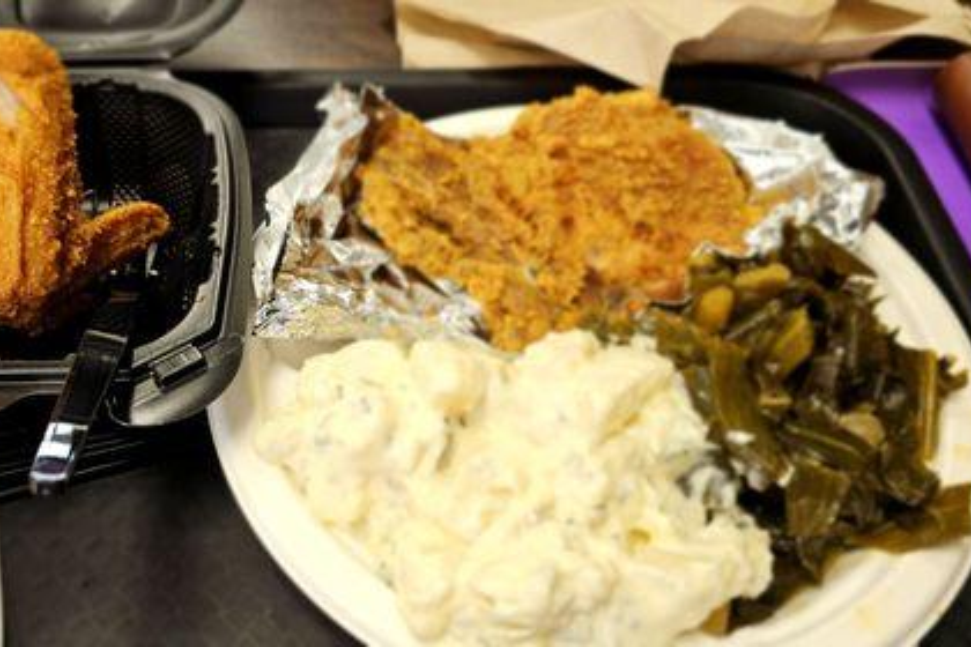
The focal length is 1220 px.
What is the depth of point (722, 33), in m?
0.469
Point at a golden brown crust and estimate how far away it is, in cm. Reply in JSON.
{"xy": [558, 209], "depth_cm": 41.8}
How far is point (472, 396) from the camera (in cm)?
34.8
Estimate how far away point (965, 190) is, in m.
0.467
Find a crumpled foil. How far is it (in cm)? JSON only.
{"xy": [410, 303], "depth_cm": 39.3}
